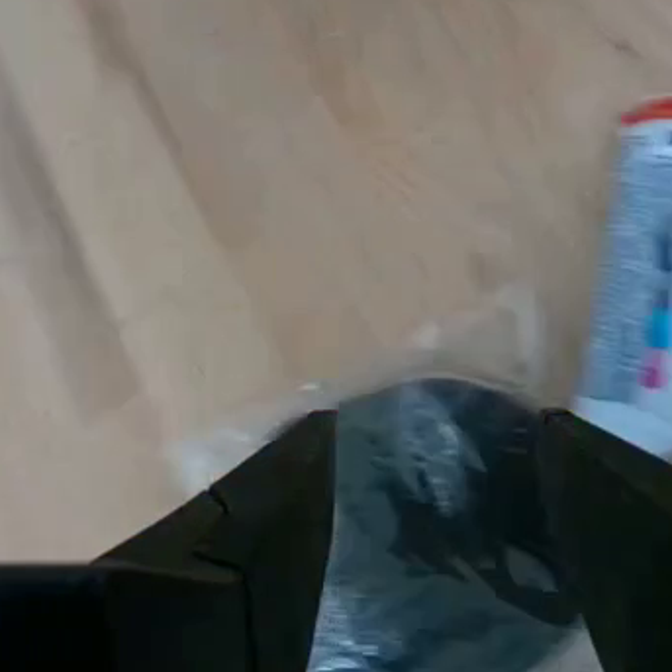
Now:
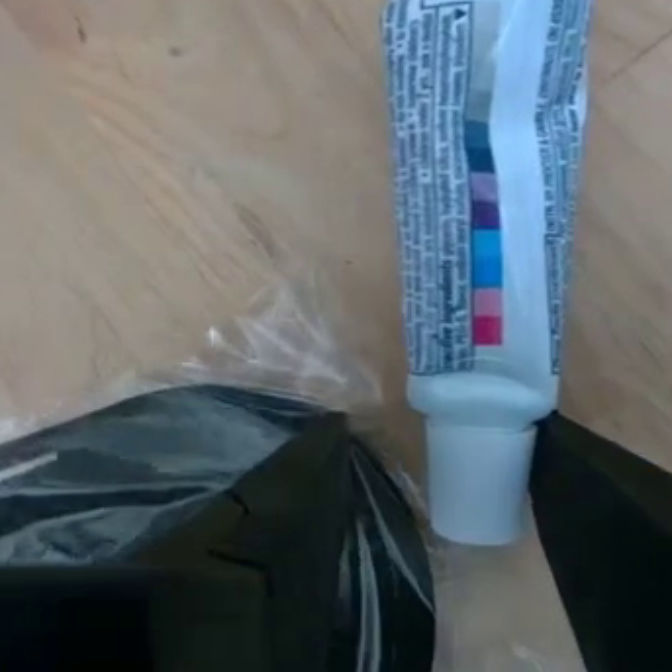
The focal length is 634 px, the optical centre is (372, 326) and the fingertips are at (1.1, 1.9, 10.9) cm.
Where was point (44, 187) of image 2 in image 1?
[333, 221]
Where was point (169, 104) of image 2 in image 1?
[428, 175]
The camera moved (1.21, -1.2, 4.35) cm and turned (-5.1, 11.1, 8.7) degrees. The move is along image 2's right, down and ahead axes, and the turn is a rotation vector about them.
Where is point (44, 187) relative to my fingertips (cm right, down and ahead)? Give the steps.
Match in image 1: (333, 221)
Lens distortion: small
Without the rotation = (333, 221) rotated by (5.1, -11.1, -8.7) degrees = (184, 175)
Shift in x = 184 - 44 = 140 px
Pixels from centre = 184 - 372 = -188 px
Depth = (focal length * move right - pixels from centre * move ahead) / shift = (634 * 1.21 - (-188) * 4.35) / 140 = (767.14 - (-817.8)) / 140 = 1584.94 / 140 = 11.3 cm
Right of the camera = (x - centre x) * depth / focal length = (44 - 372) * 11.3 / 634 = -5.8 cm
Down from the camera = (y - centre y) * depth / focal length = (187 - 326) * 11.3 / 634 = -2.5 cm
Offset = (right, down, depth) - fingertips = (-5.8, -2.5, 11.3) - (1.1, 1.9, 10.9) = (-6.9, -4.4, 0.4) cm
Would closing now pinch that exact spot? no
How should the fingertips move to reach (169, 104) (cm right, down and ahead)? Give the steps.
Match in image 1: (428, 175)
Lens distortion: small
Without the rotation = (428, 175) rotated by (5.1, -11.1, -8.7) degrees = (276, 115)
Shift in x = 276 - 169 = 107 px
Pixels from centre = 276 - 372 = -96 px
Depth = (focal length * move right - pixels from centre * move ahead) / shift = (634 * 1.21 - (-96) * 4.35) / 107 = (767.14 - (-417.6)) / 107 = 1184.74 / 107 = 11.1 cm
Right of the camera = (x - centre x) * depth / focal length = (169 - 372) * 11.1 / 634 = -3.6 cm
Down from the camera = (y - centre y) * depth / focal length = (104 - 326) * 11.1 / 634 = -3.9 cm
Offset = (right, down, depth) - fingertips = (-3.6, -3.9, 11.1) - (1.1, 1.9, 10.9) = (-4.7, -5.8, 0.2) cm
Would closing now pinch that exact spot? no
